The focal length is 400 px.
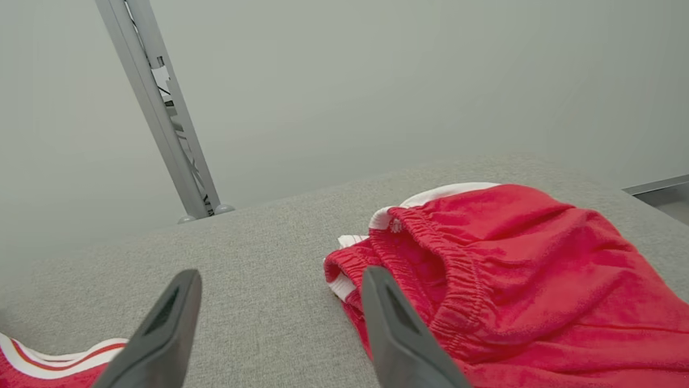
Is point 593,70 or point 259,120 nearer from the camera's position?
point 259,120

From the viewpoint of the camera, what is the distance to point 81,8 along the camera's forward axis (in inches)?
19.96

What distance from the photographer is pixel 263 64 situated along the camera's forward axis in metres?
0.61

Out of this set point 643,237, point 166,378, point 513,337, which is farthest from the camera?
point 643,237

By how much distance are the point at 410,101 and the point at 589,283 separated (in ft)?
1.67

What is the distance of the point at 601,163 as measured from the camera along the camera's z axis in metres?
0.82

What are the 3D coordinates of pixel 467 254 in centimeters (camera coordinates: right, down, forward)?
(5.9, 3.0, 20.9)

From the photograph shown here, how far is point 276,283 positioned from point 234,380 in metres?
0.08

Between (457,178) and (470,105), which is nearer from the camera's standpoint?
(457,178)

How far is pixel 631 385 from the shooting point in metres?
0.18

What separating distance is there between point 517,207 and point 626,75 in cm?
63.3

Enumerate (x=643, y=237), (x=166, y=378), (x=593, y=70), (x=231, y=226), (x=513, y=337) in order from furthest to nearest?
(x=593, y=70)
(x=231, y=226)
(x=643, y=237)
(x=513, y=337)
(x=166, y=378)

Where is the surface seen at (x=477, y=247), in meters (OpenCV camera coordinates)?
(0.068, 0.028, 0.222)

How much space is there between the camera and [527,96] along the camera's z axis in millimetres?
725

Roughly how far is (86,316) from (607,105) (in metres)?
0.84

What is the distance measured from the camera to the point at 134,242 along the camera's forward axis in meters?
0.38

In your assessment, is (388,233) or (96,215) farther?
(96,215)

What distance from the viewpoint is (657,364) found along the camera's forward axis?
0.18m

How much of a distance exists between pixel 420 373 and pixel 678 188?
3.493 feet

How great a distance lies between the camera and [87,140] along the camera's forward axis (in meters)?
0.58

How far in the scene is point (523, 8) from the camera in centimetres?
65.3

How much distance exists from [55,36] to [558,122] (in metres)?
0.81

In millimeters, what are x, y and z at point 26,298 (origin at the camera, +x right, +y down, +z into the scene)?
(-288, 95, 316)
